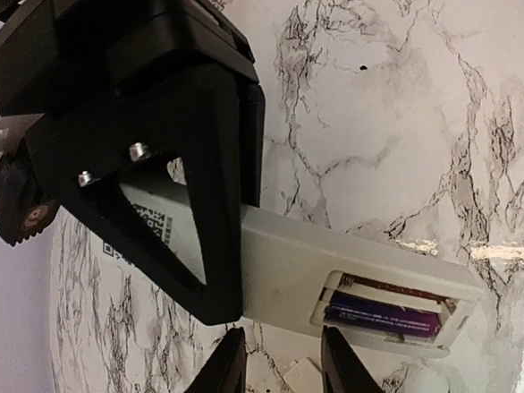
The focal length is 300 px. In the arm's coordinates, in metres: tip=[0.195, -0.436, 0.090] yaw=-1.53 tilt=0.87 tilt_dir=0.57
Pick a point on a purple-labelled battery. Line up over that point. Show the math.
Purple-labelled battery: at (350, 310)
Where the gripper would land: (289, 339)
Error right in the picture ≈ 0.020 m
Error up in the picture ≈ 0.010 m
Picture right, in the arm's axes = (cos(yaw), sin(yaw)) = (cos(-1.53), sin(-1.53)) = (0.041, -0.999)
Picture up, in the arm's axes = (-sin(yaw), cos(yaw)) = (0.999, 0.041)
Move = error right × picture right + error up × picture up = 0.020 × (0.041, -0.999) + 0.010 × (0.999, 0.041) = (0.011, -0.020) m
Target = tip + move = (0.195, -0.436) + (0.011, -0.020) = (0.206, -0.456) m
Distance to move = √(0.011² + (-0.020)²) = 0.023 m
Lined up already (within 0.02 m)? 0.023 ≥ 0.02, so no
